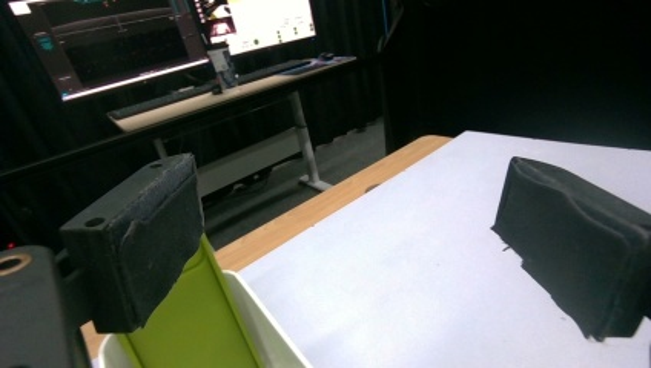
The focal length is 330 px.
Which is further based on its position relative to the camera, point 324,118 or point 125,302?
point 324,118

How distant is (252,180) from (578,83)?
1.811 metres

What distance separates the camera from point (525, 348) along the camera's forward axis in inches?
10.13

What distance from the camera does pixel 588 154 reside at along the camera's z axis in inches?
19.78

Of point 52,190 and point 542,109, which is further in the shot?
point 52,190

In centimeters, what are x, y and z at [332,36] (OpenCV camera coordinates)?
(5.0, -103.9, 232.2)

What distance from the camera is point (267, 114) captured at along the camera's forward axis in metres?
2.162

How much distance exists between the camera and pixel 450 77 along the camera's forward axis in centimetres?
142.7

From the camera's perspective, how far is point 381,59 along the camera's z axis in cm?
139.8

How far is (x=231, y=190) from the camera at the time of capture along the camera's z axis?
7.266 ft

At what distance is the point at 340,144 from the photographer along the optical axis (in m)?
2.582

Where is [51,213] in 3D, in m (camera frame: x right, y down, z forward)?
(-1.356, 0.146, 1.637)

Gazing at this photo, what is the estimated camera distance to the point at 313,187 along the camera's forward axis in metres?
2.005

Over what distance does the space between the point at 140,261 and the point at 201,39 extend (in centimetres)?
167.6

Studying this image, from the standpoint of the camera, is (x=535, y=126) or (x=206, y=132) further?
(x=206, y=132)

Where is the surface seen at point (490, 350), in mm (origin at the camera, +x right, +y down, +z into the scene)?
(131, 132, 262)

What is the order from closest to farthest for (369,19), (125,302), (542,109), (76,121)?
(125,302)
(542,109)
(76,121)
(369,19)

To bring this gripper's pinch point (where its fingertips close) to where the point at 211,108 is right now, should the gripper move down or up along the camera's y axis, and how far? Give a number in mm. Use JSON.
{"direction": "up", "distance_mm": 245}

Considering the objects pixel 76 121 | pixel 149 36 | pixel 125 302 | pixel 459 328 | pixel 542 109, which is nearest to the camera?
pixel 125 302

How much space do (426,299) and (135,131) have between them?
945mm

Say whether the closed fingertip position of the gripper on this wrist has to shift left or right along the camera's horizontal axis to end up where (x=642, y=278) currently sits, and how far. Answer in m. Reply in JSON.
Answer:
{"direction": "right", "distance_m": 0.048}

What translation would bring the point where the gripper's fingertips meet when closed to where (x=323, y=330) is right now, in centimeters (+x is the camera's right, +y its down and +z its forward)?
(-1.2, 13.4, 19.9)

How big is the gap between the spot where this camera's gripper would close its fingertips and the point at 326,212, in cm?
42.7

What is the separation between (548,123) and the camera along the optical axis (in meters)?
1.143

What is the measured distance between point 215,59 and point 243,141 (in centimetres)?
91.5

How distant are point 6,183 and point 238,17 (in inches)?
45.58

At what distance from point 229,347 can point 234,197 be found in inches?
78.20
